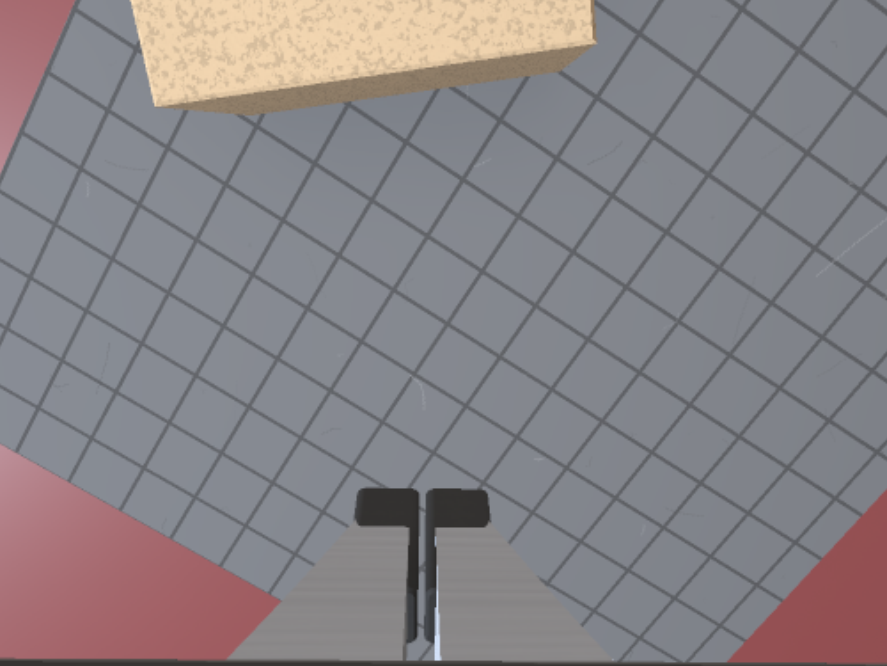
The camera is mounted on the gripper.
Input: What's the spacing between the jaw tips and the point at x=541, y=96?
Output: 0.126m
Input: how much do we shift the wrist sideways to center the fingers on the point at x=211, y=483
Output: 0.069m to the left
Input: Advance the TCP 0.05m along its approach direction: would it remain short of the point at x=211, y=483? Return a boolean.
Output: true
